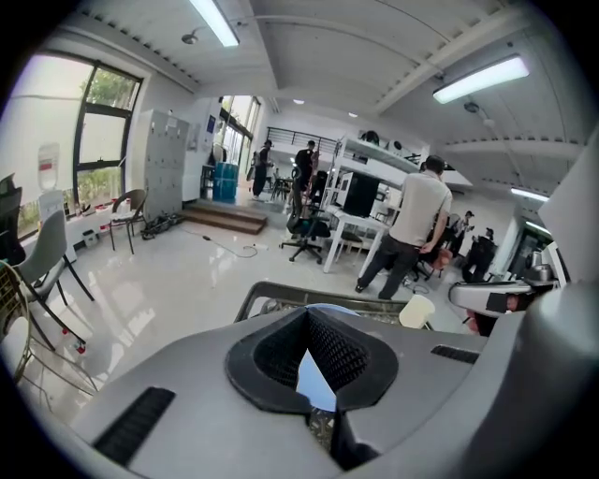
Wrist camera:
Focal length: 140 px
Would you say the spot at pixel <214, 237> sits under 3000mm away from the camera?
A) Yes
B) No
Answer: A)
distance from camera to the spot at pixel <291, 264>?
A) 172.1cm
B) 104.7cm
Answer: A)
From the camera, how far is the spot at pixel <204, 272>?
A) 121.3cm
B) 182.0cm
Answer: A)
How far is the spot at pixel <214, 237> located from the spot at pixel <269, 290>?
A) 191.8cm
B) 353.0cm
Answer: A)
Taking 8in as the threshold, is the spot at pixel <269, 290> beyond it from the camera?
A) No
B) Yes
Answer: B)
